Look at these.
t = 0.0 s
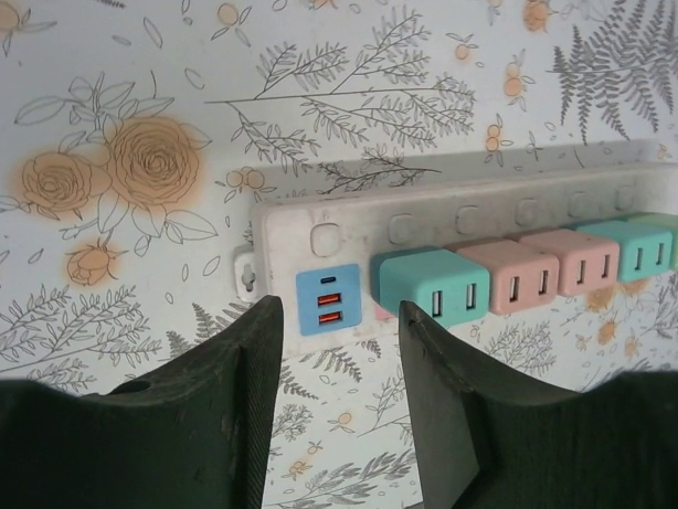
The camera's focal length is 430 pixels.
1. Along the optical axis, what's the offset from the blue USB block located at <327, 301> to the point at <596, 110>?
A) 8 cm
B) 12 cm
A
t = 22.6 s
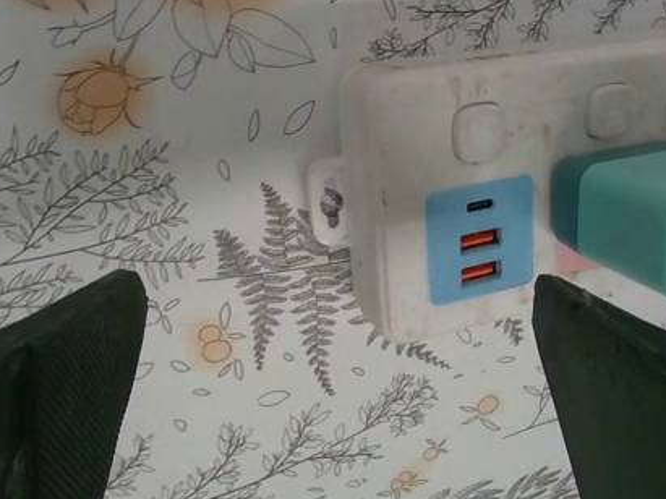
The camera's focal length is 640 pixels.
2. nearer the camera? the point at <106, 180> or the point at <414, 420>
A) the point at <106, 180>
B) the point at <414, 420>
A
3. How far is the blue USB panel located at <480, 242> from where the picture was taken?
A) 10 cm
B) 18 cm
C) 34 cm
B
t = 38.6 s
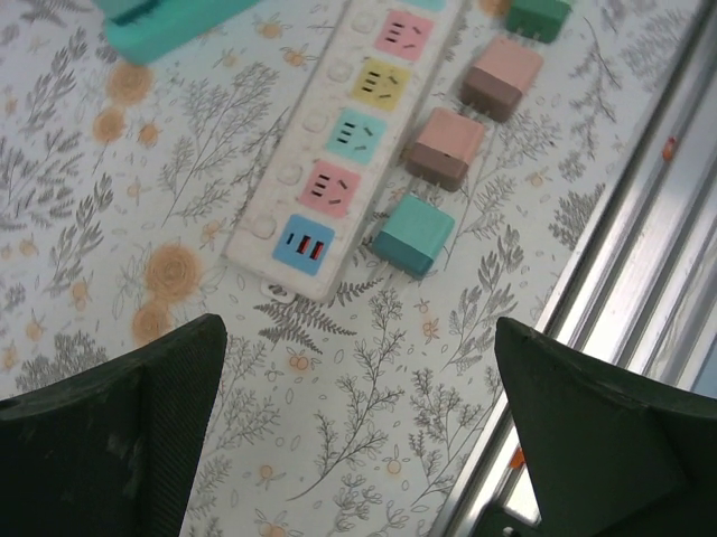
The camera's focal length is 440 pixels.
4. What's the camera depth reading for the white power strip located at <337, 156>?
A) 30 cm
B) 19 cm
A
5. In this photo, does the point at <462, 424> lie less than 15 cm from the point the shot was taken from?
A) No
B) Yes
A
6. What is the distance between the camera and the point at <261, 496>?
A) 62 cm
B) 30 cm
B
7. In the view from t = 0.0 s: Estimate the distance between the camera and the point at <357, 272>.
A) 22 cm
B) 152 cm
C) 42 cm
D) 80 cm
A
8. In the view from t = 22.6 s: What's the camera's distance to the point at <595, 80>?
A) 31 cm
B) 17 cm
B
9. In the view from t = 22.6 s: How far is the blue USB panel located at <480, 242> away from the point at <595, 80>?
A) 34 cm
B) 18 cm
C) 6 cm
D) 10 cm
C
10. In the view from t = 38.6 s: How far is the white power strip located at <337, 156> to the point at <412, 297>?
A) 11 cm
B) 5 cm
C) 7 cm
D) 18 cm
A
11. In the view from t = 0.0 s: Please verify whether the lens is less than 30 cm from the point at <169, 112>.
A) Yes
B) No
A
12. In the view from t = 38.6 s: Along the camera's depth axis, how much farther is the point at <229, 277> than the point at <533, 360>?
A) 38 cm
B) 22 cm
B
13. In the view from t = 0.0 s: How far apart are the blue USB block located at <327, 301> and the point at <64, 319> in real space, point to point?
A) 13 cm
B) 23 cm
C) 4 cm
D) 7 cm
A
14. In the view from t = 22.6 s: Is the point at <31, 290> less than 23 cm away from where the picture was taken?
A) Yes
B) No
A
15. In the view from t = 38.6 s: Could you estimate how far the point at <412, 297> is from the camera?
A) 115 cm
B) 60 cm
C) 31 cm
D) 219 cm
C
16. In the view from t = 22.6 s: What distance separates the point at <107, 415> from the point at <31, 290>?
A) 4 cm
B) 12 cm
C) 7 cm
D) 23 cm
C
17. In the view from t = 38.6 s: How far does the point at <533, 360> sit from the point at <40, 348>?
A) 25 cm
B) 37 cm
B
